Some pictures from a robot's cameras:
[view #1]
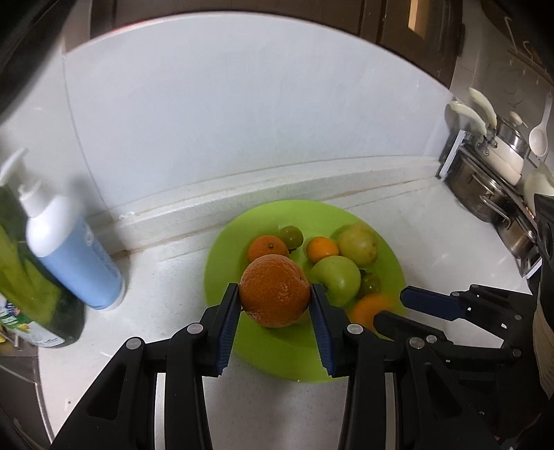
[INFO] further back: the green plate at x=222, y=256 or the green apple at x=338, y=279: the green plate
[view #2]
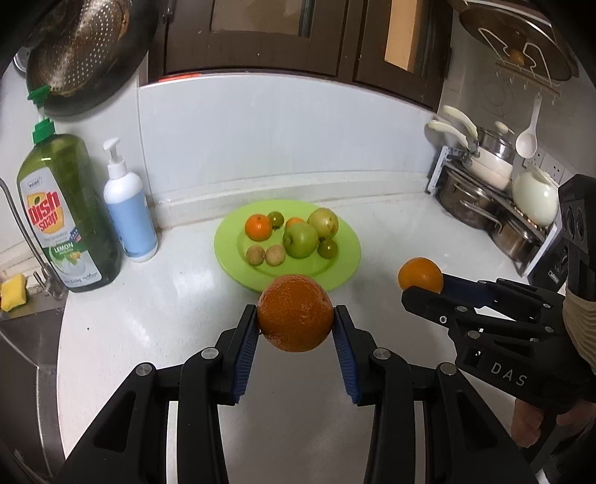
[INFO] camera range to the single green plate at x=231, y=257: 30.6 centimeters
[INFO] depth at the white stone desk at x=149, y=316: 23.5 centimeters
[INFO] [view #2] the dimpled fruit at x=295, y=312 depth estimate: 9.8 centimeters
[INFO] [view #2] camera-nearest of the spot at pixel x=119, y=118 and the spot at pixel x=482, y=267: the spot at pixel x=119, y=118
